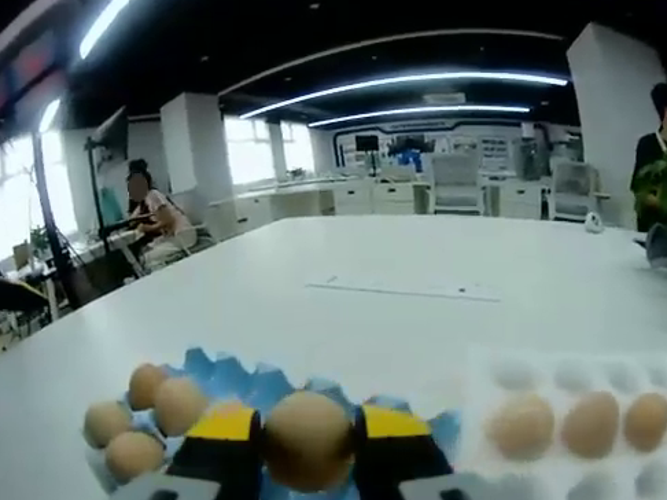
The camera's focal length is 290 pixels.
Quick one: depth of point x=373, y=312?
0.34 m

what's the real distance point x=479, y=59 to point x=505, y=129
2.99 m

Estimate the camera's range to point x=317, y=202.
3.49 m

